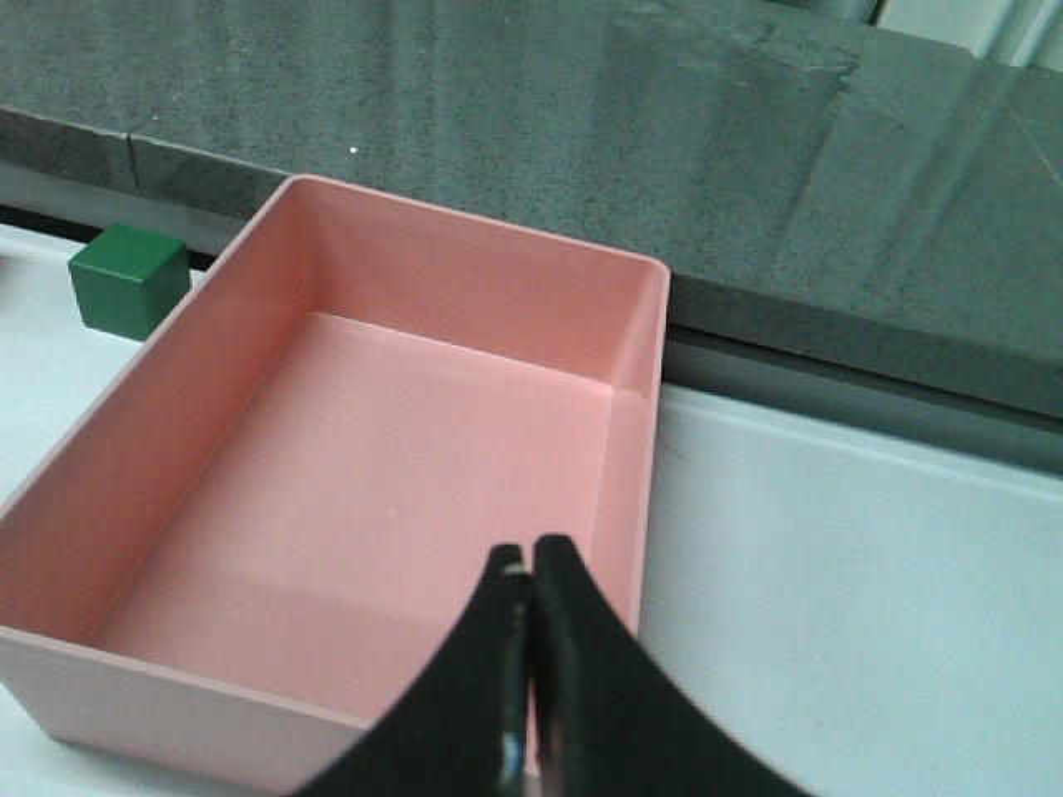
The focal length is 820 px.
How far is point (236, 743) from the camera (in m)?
0.302
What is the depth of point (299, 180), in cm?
49.6
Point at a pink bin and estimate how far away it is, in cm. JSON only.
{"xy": [396, 386], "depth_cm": 52.0}
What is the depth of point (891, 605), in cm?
46.7
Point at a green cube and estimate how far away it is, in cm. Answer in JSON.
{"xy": [130, 274], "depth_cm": 49.4}
